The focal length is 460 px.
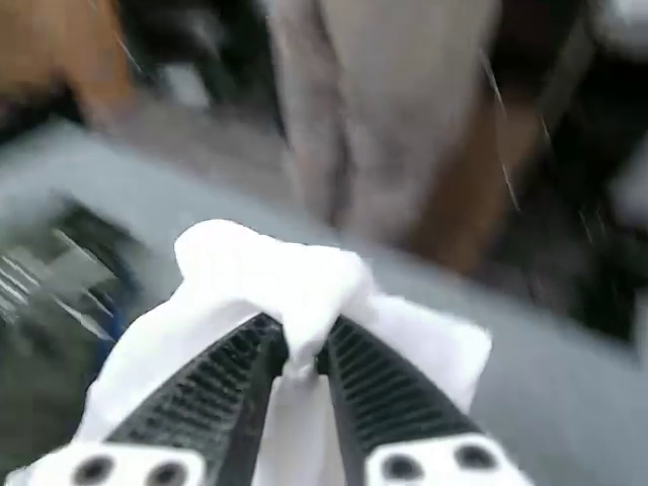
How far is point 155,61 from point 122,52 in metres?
0.16

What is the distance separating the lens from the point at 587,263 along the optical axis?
1305 millimetres

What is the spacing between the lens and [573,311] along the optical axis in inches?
47.27

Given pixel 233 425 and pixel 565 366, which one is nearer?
pixel 233 425

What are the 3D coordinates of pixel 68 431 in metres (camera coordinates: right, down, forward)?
(-0.200, 0.156, 0.370)

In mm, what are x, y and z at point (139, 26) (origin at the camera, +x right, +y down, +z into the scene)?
(-822, -971, 2125)

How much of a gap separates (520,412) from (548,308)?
94.2cm

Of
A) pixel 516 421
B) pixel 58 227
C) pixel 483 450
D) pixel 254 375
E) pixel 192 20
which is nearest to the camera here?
pixel 483 450

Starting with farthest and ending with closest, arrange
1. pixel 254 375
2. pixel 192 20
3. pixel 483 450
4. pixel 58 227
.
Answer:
1. pixel 192 20
2. pixel 58 227
3. pixel 254 375
4. pixel 483 450

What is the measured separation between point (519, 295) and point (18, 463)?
1.18 meters

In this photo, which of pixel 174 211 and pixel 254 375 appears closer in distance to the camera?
pixel 254 375

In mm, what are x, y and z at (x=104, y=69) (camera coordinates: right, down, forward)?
(-958, -758, 2076)

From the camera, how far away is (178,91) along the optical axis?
2.25 metres

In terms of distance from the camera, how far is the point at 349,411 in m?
0.09

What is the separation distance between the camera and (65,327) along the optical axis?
0.44 m

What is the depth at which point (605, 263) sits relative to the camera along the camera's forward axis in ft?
3.90

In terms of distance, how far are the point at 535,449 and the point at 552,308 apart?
0.96m

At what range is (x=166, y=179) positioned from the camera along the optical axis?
2.017 ft

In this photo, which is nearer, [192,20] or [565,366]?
[565,366]

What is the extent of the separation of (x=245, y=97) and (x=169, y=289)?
1929mm

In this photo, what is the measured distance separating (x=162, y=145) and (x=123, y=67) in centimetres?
49.1

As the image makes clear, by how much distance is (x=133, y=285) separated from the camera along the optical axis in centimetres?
48.9

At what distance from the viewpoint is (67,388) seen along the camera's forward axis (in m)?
0.40
